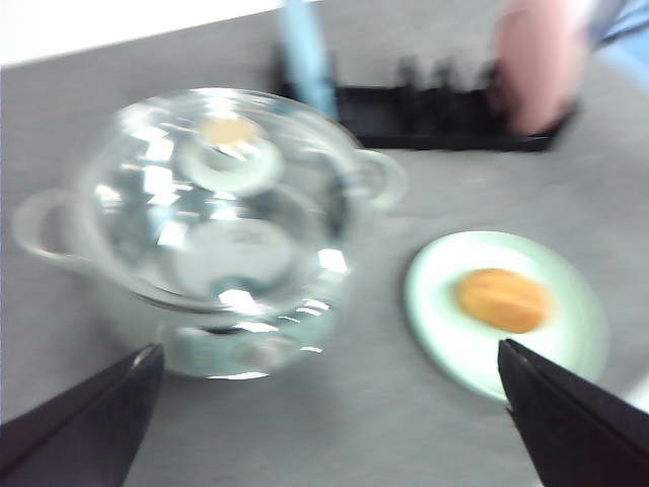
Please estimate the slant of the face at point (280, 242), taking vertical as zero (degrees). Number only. 84
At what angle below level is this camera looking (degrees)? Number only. 52
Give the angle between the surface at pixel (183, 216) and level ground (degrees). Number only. 42
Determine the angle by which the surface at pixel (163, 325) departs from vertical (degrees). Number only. 4
